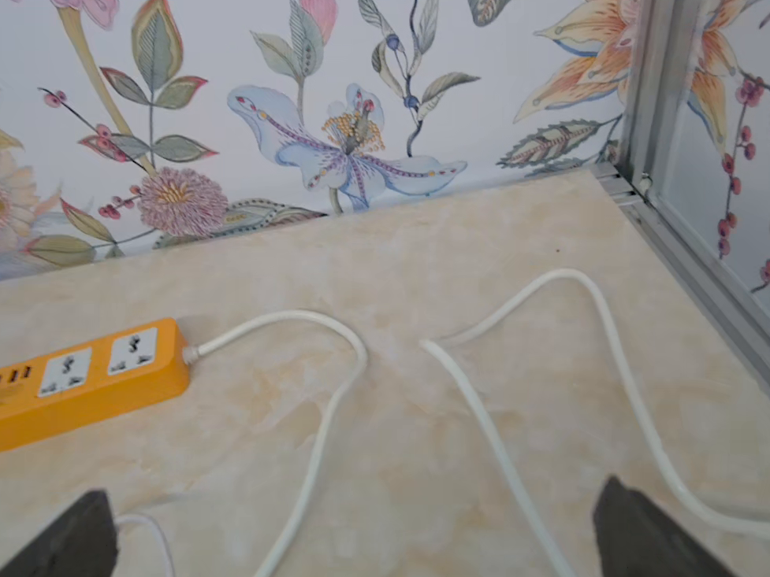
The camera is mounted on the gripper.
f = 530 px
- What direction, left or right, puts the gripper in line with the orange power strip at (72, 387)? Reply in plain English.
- That's left.
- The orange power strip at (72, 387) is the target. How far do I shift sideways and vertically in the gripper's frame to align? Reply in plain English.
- Shift 20.7 cm to the left and 17.5 cm down.
